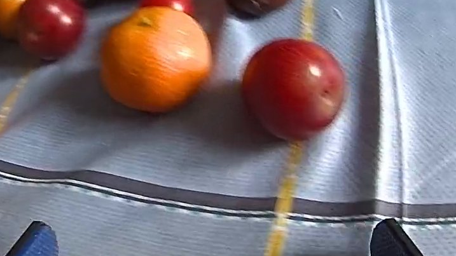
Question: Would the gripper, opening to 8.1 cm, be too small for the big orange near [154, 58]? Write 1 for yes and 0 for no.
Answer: 0

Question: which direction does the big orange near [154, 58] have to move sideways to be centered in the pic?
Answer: Right

